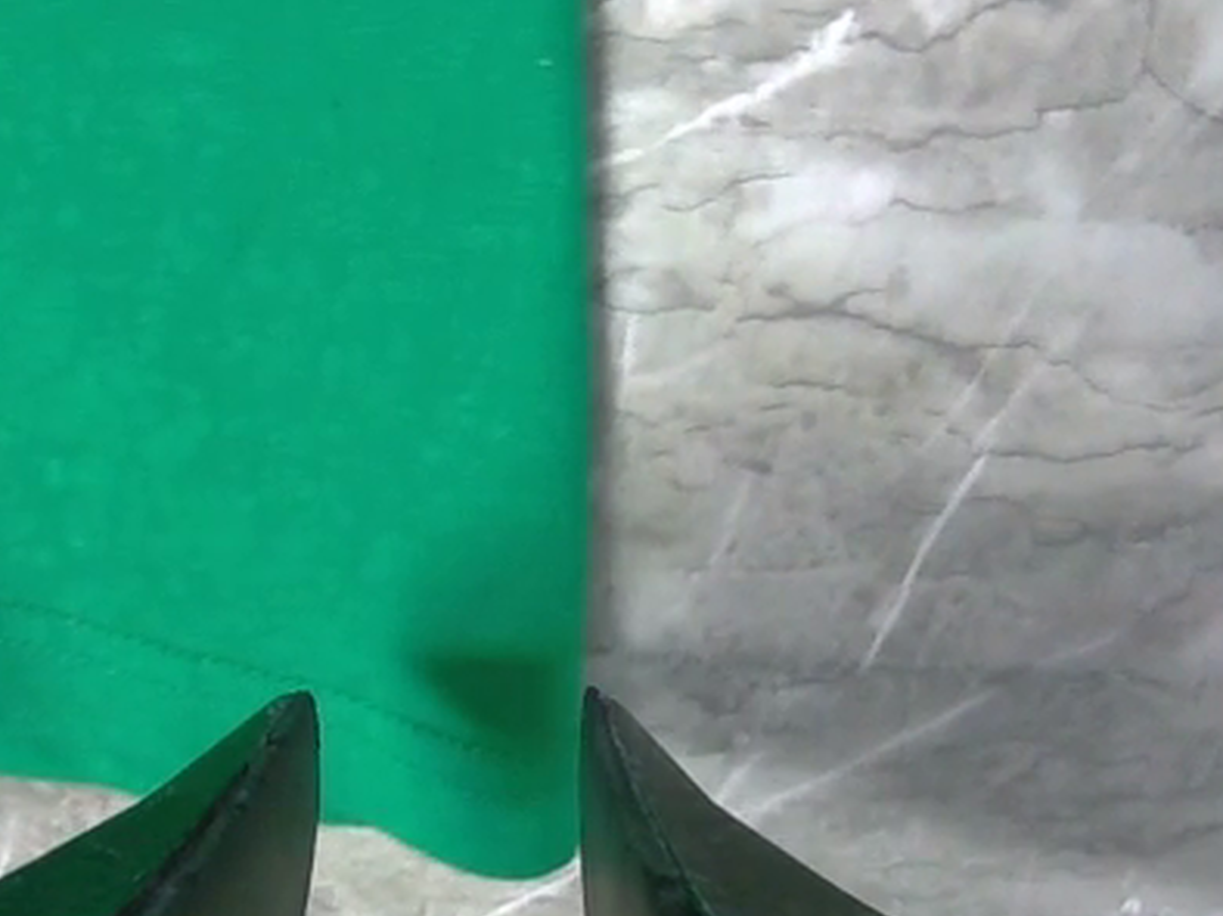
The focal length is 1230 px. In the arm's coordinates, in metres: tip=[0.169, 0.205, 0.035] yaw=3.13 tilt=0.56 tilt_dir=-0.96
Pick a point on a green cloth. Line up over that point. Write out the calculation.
Green cloth: pixel (32, 259)
Spot straight below the gripper: (506, 648)
Offset right in the picture ≈ -0.070 m
Offset up in the picture ≈ 0.048 m
Picture right, in the arm's axes = (cos(yaw), sin(yaw)) = (cos(3.13), sin(3.13)) = (-1.000, 0.012)
Picture up, in the arm's axes = (-sin(yaw), cos(yaw)) = (-0.012, -1.000)
Move = offset right × picture right + offset up × picture up = -0.070 × (-1.000, 0.012) + 0.048 × (-0.012, -1.000) = (0.069, -0.049) m
New position = tip + move = (0.169, 0.205) + (0.069, -0.049) = (0.238, 0.156) m
Length of the move = √(0.069² + (-0.049)²) = 0.085 m
Lined up before moving (within 0.02 m)? 0.085 ≥ 0.02, so no
